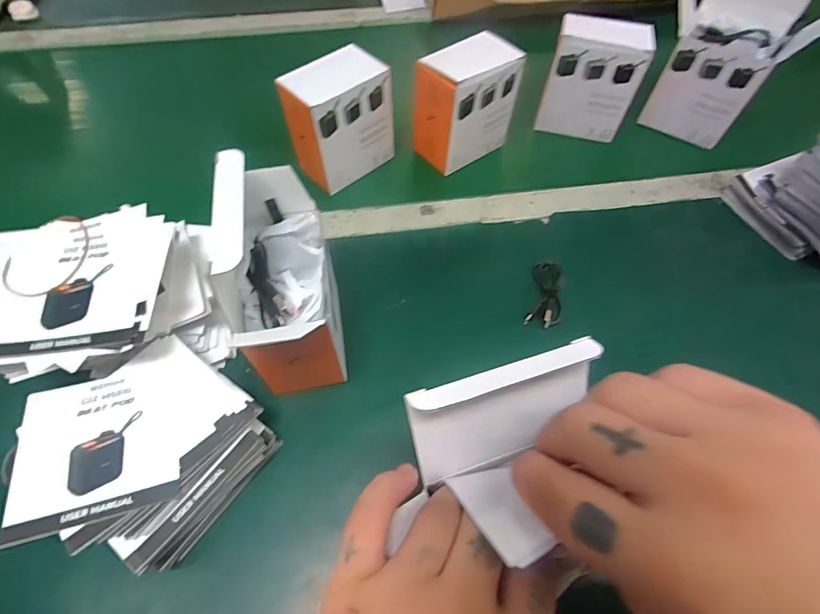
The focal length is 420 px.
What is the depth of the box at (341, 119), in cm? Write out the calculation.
Edge pixels: (317, 59), (370, 172)
Real size ≈ 13.7 cm
Size in pixels = √((370 − 317)² + (172 − 59)²) = 125 px
Depth = focal length × real size ÷ size in pixels = 420 × 13.7 ÷ 125 = 46.0 cm
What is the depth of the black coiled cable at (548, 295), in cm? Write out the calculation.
Edge pixels: (552, 262), (543, 328)
Real size ≈ 6.5 cm
Size in pixels = √((552 − 543)² + (328 − 262)²) = 67 px
Depth = focal length × real size ÷ size in pixels = 420 × 6.5 ÷ 67 = 40.7 cm
